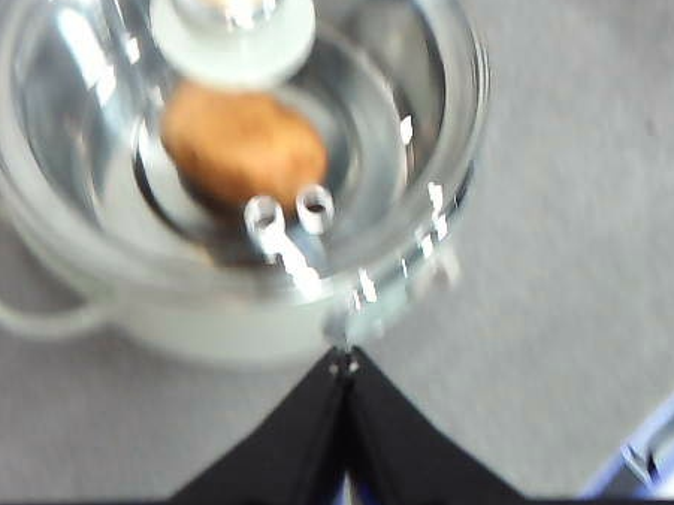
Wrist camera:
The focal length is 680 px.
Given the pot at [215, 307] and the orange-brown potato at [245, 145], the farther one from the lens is the orange-brown potato.
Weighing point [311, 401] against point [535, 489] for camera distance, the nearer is point [311, 401].
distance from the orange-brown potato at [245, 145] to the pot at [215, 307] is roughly 4 inches
